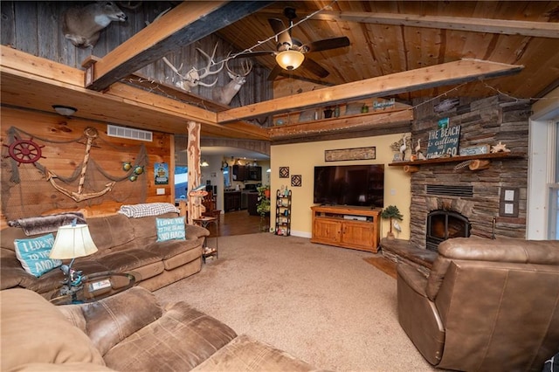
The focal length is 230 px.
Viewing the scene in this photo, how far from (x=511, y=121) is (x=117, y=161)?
6.08m

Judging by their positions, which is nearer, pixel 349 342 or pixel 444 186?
pixel 349 342

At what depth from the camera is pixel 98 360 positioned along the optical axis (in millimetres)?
1000

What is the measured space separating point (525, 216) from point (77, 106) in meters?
6.02

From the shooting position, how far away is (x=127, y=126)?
438 cm

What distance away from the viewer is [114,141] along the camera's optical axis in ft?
13.9

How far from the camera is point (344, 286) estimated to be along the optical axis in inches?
121

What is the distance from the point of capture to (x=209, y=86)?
13.5ft

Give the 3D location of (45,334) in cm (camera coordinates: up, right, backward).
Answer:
(-56, -88, -87)

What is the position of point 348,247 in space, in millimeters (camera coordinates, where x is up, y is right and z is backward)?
(-1274, 1437, -4801)

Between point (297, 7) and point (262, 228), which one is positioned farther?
point (262, 228)

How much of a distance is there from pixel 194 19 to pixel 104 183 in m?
3.72

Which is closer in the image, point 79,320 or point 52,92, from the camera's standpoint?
point 79,320

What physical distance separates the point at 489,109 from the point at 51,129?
246 inches

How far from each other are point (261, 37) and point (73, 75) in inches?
119

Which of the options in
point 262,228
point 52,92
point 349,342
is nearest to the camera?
point 349,342

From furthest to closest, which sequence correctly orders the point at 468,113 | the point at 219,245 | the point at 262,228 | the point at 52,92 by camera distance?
the point at 262,228, the point at 219,245, the point at 468,113, the point at 52,92

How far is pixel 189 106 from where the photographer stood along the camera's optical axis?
3.86 meters

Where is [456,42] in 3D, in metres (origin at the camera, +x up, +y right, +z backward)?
(1.49, 1.83, -2.40)

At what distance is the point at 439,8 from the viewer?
6.79 feet

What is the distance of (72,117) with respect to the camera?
12.1 feet

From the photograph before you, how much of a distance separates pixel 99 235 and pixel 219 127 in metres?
2.68

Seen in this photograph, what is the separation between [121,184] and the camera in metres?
4.34
